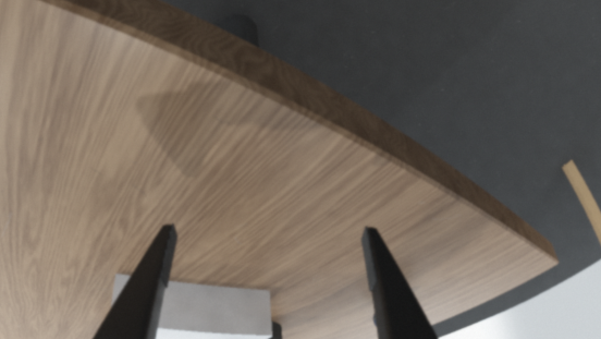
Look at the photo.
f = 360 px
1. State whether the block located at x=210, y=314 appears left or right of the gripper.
Left, judging by the image.
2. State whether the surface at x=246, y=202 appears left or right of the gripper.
Left, judging by the image.
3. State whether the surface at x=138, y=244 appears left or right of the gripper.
Left, judging by the image.
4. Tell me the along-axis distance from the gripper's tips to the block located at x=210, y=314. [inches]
0.7 inches along the approach axis.
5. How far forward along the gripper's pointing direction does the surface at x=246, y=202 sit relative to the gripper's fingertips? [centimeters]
2.9 centimeters or so.
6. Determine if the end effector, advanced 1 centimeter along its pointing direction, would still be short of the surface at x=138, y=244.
Yes
